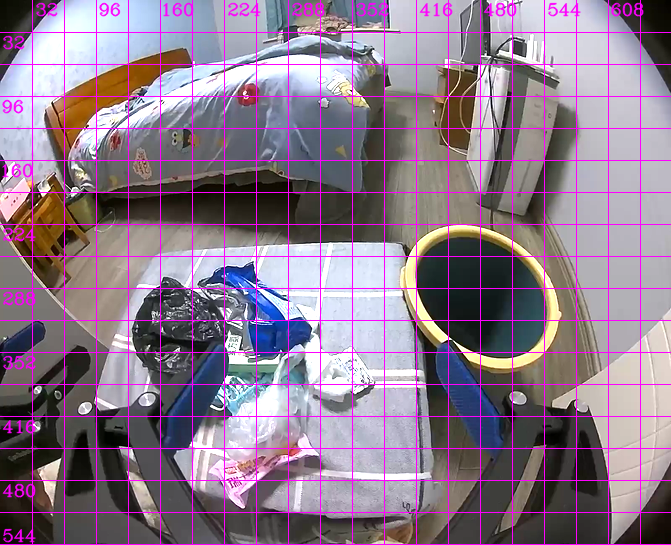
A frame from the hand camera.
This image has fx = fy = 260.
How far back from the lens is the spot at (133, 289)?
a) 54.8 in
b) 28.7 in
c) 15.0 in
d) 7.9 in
b
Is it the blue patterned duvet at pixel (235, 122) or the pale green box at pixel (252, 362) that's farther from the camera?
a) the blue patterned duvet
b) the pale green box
a
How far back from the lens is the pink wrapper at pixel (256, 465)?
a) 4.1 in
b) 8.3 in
b
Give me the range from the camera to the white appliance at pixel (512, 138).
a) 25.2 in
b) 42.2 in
a
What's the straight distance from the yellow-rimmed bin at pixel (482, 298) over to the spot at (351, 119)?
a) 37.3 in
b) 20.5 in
b
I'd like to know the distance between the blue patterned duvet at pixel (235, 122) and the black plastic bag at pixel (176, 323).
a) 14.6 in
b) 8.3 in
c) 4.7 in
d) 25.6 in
d
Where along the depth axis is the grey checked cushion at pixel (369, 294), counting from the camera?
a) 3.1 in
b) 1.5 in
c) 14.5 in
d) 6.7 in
c
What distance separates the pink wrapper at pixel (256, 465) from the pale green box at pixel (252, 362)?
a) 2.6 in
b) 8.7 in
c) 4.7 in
c
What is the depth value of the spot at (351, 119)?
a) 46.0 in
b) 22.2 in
b
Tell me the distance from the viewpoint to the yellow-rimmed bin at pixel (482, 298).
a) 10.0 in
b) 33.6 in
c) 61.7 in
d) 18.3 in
d
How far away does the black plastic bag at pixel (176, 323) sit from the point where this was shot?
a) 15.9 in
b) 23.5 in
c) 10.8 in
c
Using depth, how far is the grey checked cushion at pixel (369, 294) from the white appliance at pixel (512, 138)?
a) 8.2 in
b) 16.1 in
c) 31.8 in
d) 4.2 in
c
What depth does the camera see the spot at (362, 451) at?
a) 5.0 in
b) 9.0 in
b
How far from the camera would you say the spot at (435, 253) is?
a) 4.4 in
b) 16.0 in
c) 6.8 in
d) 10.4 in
b
